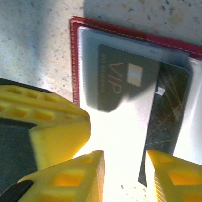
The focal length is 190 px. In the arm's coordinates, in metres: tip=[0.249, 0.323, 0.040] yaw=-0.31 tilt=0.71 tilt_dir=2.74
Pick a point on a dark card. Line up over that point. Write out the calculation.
Dark card: at (167, 101)
Where the gripper would land: (148, 139)
Gap right in the image ≈ 0.009 m
Gap up in the image ≈ 0.027 m
Image right, in the arm's axes = (cos(yaw), sin(yaw)) = (cos(-0.31), sin(-0.31)) = (0.952, -0.305)
Image up, in the arm's axes = (-sin(yaw), cos(yaw)) = (0.305, 0.952)
Move = gap right × image right + gap up × image up = 0.009 × (0.952, -0.305) + 0.027 × (0.305, 0.952) = (0.017, 0.023) m
Target = tip + move = (0.249, 0.323) + (0.017, 0.023) = (0.266, 0.346) m
Length of the move = √(0.017² + 0.023²) = 0.029 m
Lined up before moving (within 0.02 m)? 0.029 ≥ 0.02, so no
